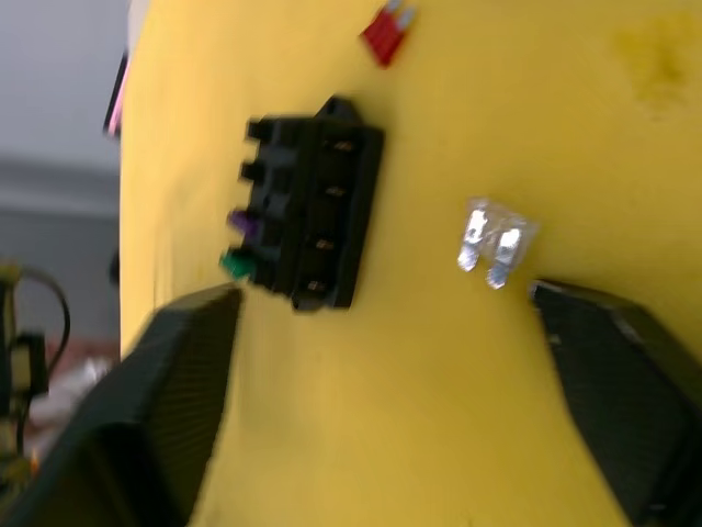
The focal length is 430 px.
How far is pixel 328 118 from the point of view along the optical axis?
140mm

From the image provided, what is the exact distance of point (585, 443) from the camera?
7.9 centimetres

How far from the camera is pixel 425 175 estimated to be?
0.129 m

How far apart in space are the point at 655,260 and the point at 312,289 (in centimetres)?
10.3

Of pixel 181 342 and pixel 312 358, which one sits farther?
pixel 312 358

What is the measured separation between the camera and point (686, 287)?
7.6 centimetres

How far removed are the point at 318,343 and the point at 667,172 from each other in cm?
12.8

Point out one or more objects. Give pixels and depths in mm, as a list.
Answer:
- pale fuse (493, 245): 104 mm

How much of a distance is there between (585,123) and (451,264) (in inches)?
1.81

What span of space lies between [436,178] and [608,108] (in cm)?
4.7

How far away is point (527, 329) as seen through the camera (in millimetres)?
98

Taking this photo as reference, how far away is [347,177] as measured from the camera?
0.474 ft

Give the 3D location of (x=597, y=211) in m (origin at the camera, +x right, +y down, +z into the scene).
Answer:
(0.051, -0.010, 0.089)

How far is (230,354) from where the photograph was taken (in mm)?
93

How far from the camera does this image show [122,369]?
0.203ft

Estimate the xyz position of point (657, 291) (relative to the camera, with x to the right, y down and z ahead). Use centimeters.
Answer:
(5.7, 0.6, 7.9)

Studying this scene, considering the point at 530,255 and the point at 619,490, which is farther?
the point at 530,255

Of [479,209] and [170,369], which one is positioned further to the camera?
[479,209]
